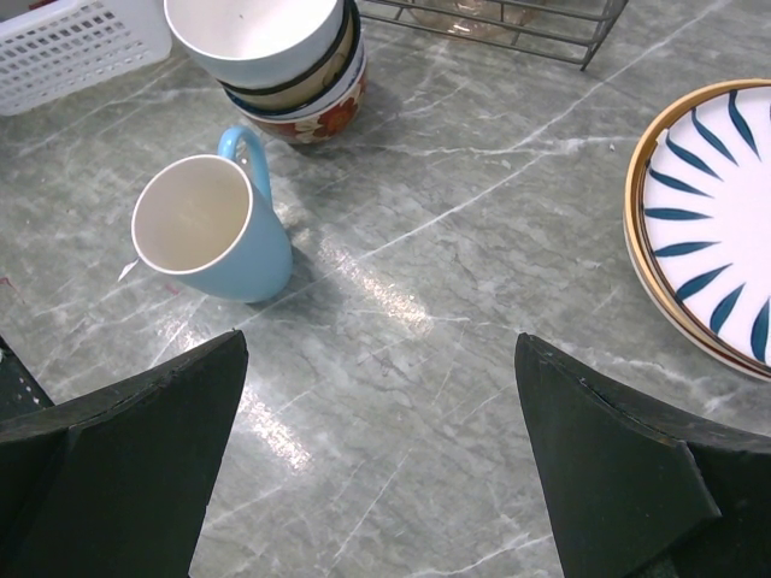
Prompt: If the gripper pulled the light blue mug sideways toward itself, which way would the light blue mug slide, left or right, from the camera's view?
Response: right

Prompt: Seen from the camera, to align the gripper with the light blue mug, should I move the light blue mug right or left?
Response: right

